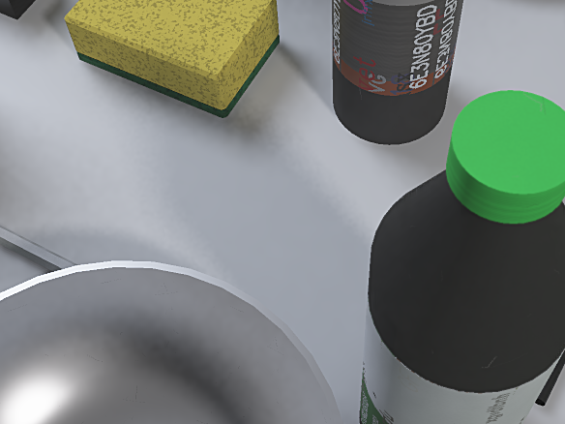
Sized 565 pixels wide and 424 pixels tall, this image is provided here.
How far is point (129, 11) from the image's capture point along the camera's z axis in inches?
18.41

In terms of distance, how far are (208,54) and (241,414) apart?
0.18m

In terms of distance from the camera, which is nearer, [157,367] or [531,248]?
[531,248]

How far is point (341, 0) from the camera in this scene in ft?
1.27

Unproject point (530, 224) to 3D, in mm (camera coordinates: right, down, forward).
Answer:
(61, 3, 216)

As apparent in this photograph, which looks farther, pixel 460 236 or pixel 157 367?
pixel 157 367

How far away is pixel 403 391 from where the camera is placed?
280mm

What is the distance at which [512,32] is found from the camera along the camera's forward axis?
1.610 ft

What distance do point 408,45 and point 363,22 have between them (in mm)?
23

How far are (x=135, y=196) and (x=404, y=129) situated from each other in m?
0.14

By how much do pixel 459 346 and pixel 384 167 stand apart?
216 millimetres

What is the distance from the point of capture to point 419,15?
376 mm

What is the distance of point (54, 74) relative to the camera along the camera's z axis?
1.614 feet

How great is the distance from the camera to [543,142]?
8.09 inches

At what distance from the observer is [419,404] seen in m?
0.28

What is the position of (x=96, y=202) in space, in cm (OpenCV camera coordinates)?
(-9.4, -0.5, 44.6)
